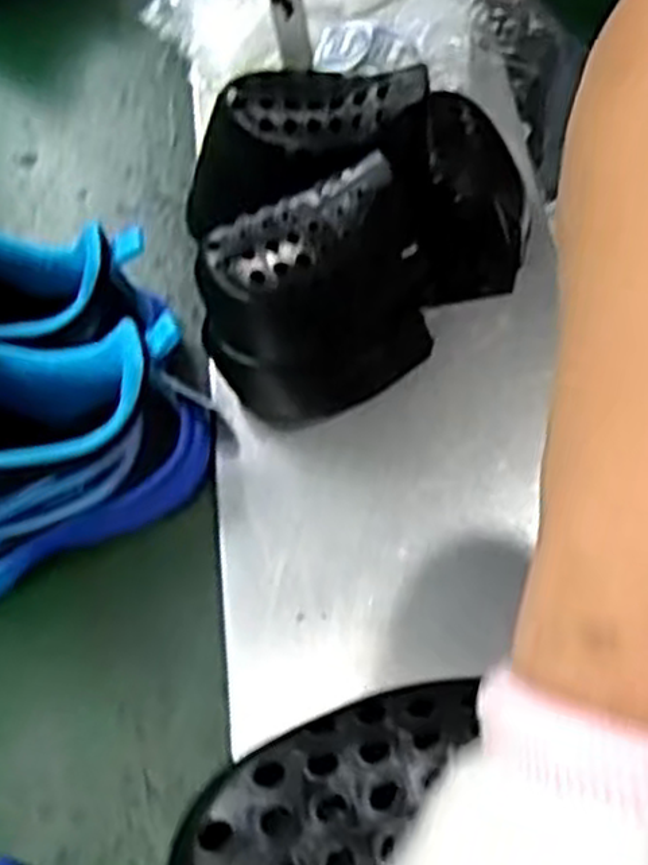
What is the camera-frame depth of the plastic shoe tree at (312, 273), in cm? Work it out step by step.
Edges: (208, 355), (420, 252)
True size parallel to the image plane ≈ 13.8 cm
Size in the image = √((420 - 208)² + (355 - 252)²) = 236 px
Focal length ≈ 990 px
Depth = focal length × true size / size in the image = 990 × 13.8 / 236 = 57.9 cm
